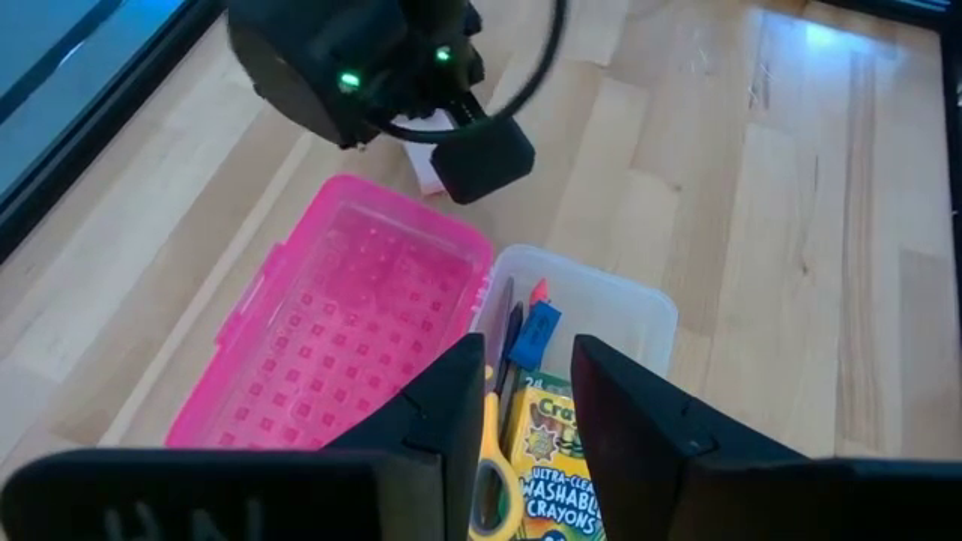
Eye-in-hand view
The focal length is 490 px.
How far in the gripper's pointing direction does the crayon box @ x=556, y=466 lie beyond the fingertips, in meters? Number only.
0.134
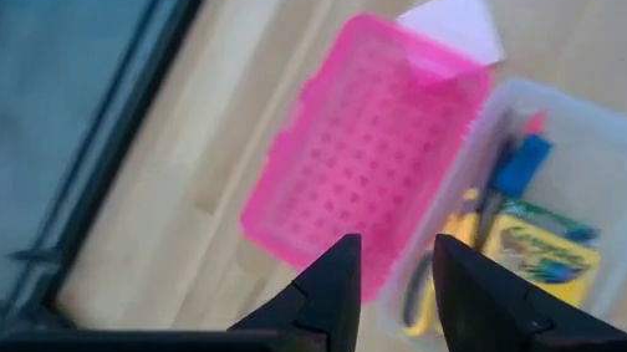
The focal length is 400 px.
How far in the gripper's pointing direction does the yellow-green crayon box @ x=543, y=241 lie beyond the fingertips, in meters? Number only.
0.149
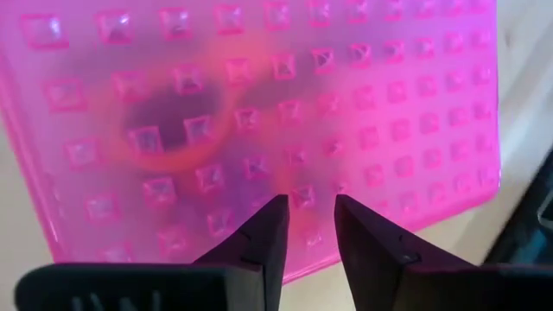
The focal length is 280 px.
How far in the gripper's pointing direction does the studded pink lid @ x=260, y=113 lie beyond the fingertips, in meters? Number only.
0.020
